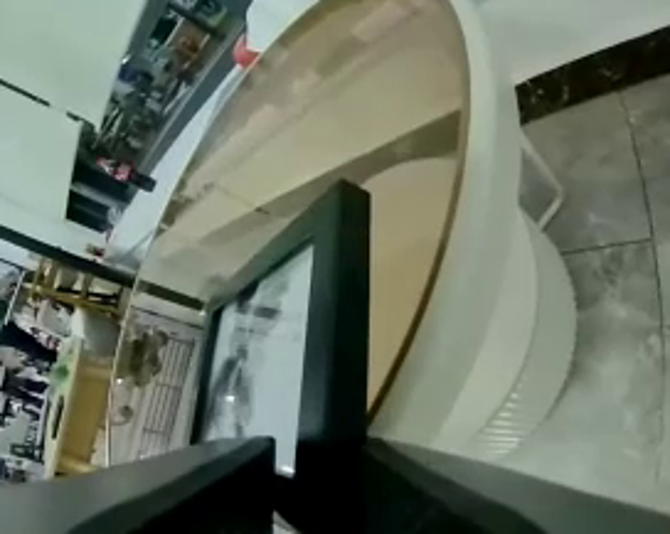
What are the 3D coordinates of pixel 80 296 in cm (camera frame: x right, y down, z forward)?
(-171.0, 20.4, 220.5)

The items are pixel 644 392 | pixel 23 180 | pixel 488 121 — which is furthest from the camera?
pixel 23 180

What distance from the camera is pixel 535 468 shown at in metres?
0.460

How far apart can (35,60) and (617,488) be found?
1687mm

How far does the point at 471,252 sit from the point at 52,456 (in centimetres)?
137.5

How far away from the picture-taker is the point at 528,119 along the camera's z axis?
24.96 inches

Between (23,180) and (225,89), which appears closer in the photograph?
(225,89)

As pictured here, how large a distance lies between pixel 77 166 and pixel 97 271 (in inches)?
40.04

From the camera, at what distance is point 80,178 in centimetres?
188.5

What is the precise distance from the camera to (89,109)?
44.34 inches

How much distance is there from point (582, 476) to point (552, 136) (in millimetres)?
545

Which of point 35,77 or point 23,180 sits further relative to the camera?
point 23,180

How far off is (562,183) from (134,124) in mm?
1661

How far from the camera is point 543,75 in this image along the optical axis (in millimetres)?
542

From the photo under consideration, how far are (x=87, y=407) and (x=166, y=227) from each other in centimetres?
81.8

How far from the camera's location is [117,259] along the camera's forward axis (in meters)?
2.297

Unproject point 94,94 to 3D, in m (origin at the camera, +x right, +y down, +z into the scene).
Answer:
(-0.803, -0.579, 1.049)

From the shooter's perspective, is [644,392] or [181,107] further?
[181,107]

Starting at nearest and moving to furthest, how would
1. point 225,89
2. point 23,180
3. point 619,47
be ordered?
1. point 619,47
2. point 225,89
3. point 23,180

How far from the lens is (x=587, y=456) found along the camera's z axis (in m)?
0.415

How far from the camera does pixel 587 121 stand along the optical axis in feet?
1.792

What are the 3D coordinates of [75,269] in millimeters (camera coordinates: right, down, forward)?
(-951, 12, 1198)

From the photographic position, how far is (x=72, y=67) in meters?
0.922
